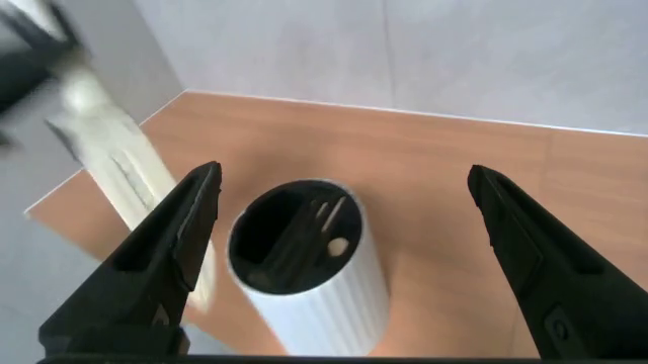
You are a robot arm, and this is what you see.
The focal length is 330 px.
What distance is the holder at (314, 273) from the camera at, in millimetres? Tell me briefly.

Roughly 316 mm from the viewpoint.

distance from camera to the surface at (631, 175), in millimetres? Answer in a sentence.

The camera is 549 mm from the surface at (631, 175).

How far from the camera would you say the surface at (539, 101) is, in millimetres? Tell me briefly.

Maybe 609 mm.

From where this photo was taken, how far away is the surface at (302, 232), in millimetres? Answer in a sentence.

Its depth is about 354 mm.

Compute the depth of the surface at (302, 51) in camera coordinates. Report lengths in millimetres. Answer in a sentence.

I'd say 814 mm.

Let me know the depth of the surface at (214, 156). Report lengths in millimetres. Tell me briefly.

880 mm.

